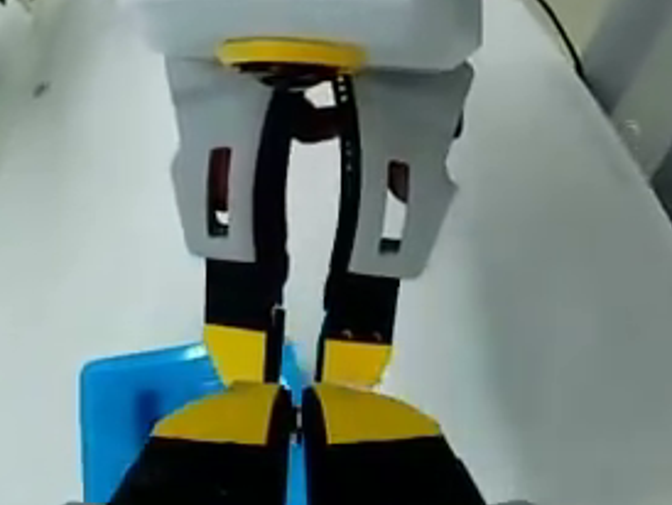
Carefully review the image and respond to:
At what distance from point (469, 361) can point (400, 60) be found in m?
0.228

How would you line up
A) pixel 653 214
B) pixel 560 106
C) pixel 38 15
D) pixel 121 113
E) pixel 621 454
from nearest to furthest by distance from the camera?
pixel 621 454
pixel 653 214
pixel 560 106
pixel 121 113
pixel 38 15

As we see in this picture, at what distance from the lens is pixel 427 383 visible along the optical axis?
11.14 inches

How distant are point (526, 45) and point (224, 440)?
0.389 m

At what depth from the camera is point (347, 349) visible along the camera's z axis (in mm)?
157

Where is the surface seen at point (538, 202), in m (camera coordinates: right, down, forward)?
(0.132, -0.028, 0.318)

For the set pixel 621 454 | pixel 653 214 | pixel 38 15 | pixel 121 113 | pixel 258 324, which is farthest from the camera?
pixel 38 15

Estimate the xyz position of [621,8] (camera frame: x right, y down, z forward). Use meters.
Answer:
(0.210, -0.162, 0.300)

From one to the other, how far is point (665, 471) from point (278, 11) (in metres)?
0.302

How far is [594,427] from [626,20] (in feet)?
0.886

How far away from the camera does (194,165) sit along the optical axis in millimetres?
148

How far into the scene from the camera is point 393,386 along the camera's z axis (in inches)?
11.23

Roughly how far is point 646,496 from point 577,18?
148.1 cm

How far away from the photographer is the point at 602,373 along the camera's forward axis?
264mm

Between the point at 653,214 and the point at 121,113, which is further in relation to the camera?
the point at 121,113

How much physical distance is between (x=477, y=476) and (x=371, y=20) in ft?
0.826

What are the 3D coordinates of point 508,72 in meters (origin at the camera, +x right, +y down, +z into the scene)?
(0.136, -0.133, 0.366)

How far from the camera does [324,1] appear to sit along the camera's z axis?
69mm

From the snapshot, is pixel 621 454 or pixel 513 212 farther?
pixel 513 212

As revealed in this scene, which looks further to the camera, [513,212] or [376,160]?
[513,212]

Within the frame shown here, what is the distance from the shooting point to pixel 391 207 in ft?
0.482

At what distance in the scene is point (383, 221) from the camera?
0.476ft

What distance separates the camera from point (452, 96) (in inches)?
5.20
